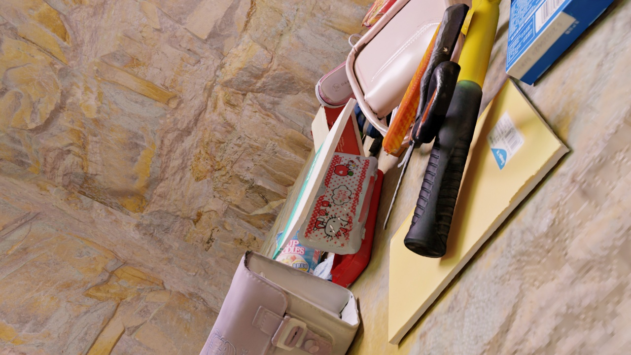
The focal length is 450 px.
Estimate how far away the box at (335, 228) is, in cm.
63.6
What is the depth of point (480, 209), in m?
0.38
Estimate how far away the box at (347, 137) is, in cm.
82.1
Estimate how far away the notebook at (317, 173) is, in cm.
63.0
